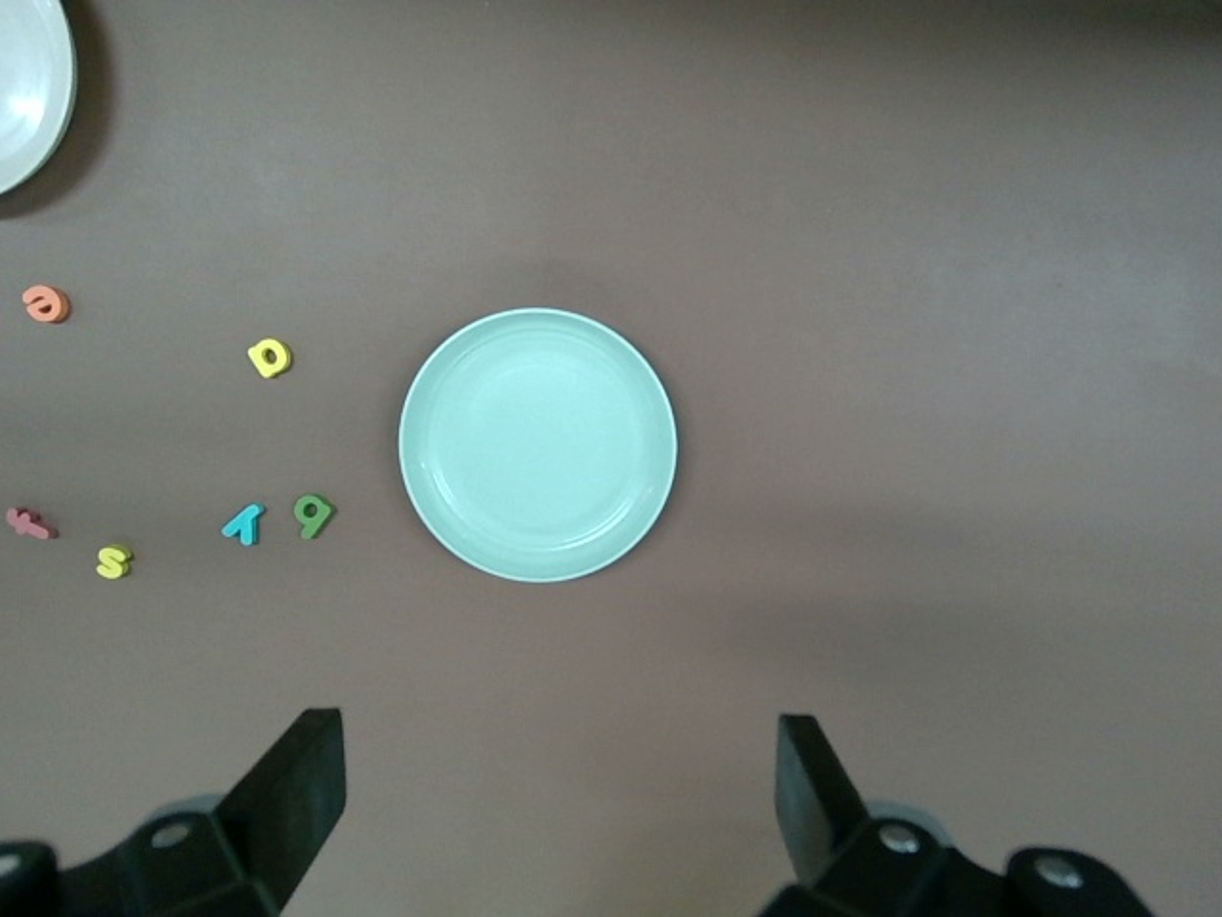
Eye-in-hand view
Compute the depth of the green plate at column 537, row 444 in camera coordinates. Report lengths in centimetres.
In this image, the depth of the green plate at column 537, row 444 is roughly 55.1 centimetres.
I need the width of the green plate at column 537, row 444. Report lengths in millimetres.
The estimated width of the green plate at column 537, row 444 is 200 millimetres.
